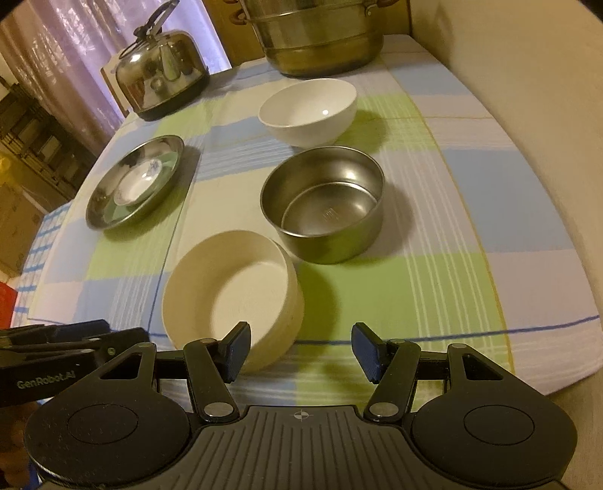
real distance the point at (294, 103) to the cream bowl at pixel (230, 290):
26.5 centimeters
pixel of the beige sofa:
can't see any beige sofa
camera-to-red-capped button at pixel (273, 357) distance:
not in the image
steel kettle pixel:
(162, 71)
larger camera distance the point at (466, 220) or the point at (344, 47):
the point at (344, 47)
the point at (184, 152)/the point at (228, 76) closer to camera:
the point at (184, 152)
